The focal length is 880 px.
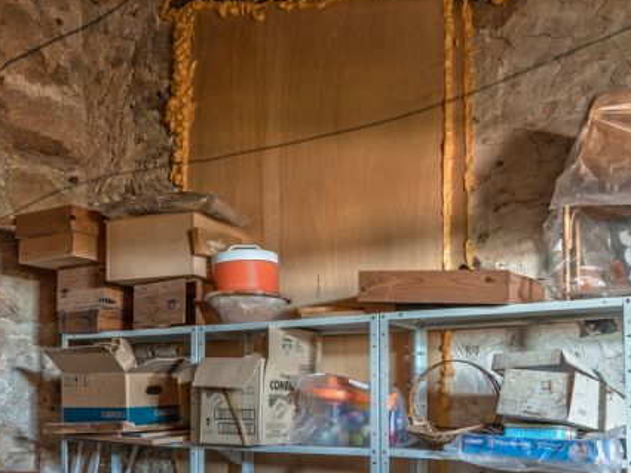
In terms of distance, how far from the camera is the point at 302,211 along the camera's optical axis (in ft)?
9.77

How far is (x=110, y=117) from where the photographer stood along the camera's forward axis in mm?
3437

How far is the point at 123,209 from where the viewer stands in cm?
283

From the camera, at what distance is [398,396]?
8.11 ft

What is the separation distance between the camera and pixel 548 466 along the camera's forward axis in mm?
2061

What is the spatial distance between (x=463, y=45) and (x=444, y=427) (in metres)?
1.17

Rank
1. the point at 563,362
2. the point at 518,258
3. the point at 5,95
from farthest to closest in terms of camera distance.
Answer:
1. the point at 5,95
2. the point at 518,258
3. the point at 563,362

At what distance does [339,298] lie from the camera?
287cm

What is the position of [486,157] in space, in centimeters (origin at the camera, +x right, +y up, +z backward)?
(51, 24, -269)

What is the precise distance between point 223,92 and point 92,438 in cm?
131

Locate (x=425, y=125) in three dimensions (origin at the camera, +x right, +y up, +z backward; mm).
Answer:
(339, 348, -2791)

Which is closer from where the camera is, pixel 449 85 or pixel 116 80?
pixel 449 85

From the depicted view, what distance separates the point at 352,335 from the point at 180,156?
3.23ft

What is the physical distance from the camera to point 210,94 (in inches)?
127

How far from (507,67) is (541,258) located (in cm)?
59

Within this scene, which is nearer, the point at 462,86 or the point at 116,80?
the point at 462,86

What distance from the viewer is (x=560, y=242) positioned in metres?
2.23

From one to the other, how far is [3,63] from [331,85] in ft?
3.94

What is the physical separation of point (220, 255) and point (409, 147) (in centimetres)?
69

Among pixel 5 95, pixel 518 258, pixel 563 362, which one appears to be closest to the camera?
pixel 563 362

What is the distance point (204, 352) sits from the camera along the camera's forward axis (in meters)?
2.78

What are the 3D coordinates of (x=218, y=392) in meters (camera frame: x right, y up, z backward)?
(-0.29, -0.46, -2.55)
